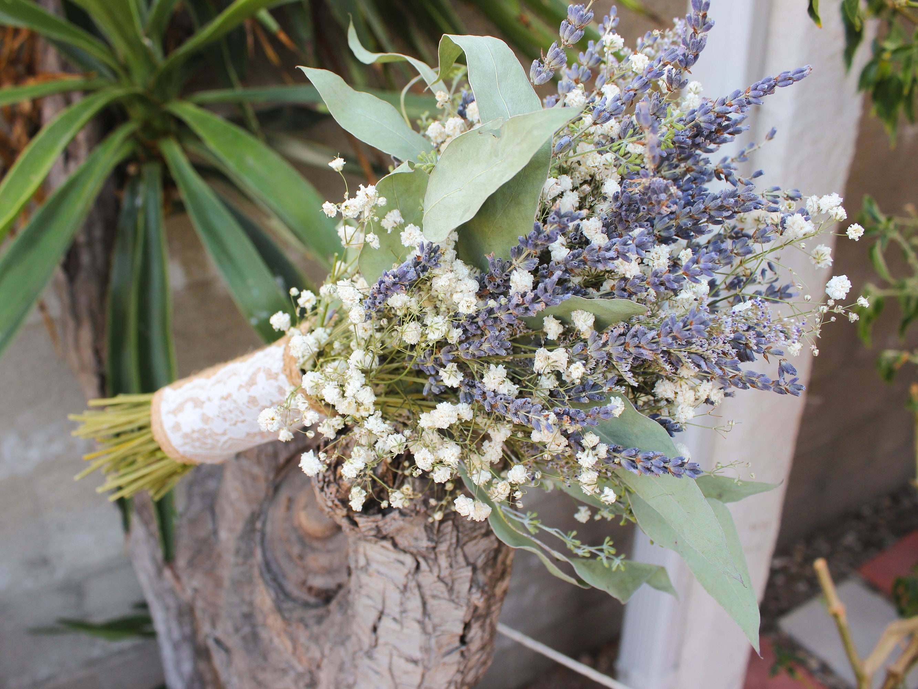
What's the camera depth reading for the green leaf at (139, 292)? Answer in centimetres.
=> 56.9 cm
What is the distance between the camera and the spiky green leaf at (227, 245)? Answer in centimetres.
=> 54.7 cm
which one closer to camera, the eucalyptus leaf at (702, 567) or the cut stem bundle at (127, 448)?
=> the eucalyptus leaf
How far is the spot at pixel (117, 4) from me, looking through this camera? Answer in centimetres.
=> 51.3 cm
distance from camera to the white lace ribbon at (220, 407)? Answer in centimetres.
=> 43.6 cm
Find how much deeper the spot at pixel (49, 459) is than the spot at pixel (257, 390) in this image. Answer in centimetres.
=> 29.7 cm
